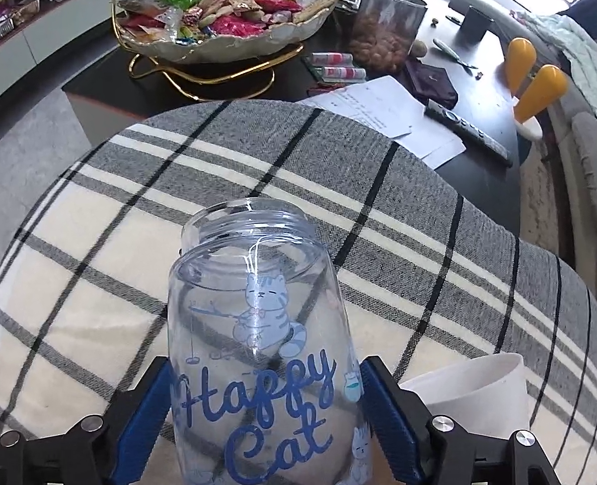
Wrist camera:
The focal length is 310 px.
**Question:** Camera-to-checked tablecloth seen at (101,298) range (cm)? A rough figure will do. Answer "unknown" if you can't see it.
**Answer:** 14

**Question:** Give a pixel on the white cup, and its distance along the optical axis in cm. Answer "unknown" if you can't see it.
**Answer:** (474,393), 9 cm

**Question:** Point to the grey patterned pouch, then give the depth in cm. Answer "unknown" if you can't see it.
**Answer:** unknown

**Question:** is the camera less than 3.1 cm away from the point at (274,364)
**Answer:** no

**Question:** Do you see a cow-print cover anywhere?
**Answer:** no

